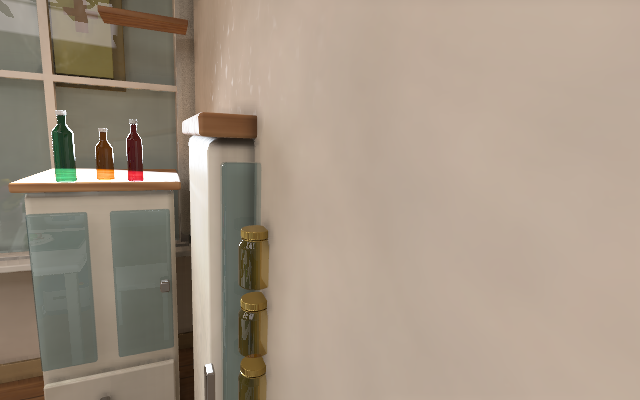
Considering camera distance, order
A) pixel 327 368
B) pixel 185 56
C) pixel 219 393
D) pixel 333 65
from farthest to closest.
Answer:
1. pixel 185 56
2. pixel 219 393
3. pixel 327 368
4. pixel 333 65

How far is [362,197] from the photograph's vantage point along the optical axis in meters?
0.36

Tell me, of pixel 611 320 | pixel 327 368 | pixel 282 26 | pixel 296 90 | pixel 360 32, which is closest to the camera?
pixel 611 320

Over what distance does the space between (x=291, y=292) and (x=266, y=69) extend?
0.42 metres

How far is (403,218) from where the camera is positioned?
11.87 inches

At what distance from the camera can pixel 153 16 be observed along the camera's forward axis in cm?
174.4

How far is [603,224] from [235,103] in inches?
36.64

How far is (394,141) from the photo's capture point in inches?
12.19

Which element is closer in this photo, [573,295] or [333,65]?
[573,295]

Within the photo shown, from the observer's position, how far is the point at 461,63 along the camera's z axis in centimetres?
23.8

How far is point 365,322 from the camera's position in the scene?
365 millimetres

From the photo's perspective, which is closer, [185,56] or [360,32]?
[360,32]

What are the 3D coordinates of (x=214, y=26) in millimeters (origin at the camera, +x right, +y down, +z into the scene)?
(-390, -641, 1293)

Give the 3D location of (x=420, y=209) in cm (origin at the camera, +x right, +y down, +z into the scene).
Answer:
(8.1, 0.8, 28.1)

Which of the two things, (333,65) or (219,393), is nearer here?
(333,65)

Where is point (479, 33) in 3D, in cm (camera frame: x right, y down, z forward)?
(10.2, -10.6, 22.4)

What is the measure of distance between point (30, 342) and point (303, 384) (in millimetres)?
2483

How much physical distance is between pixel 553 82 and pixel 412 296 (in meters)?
0.19

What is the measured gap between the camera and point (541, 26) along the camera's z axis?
0.19 m

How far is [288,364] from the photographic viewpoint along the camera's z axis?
60.9 centimetres

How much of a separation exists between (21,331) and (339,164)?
2677 millimetres

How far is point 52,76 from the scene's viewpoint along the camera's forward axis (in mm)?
1918

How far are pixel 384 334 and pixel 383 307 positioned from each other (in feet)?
0.08
